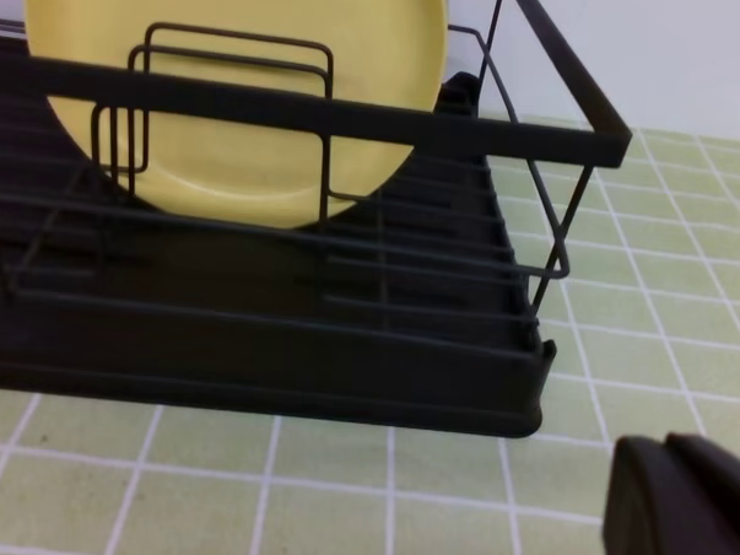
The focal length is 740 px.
If I'm looking through this camera, how far away is the spot at (3, 468) (m)? Tell me briefly. That's 0.309m.
Let me know the depth of the spot at (398, 21). Use m. Tell me briefly. Depth: 0.421m.
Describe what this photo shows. A black wire dish rack stands on a tiled surface, with a yellow plate propped upright in it. There is a pale wall behind, and part of a dark object shows in the lower right corner.
Is the plate at (239, 162) less than 0.22m from the camera? True or false? false
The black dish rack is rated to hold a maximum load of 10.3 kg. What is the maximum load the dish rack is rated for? The dish rack is rated for a maximum load of 10.3 kg.
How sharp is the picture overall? Somewhat soft and slightly blurry
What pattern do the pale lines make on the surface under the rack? A grid of squares
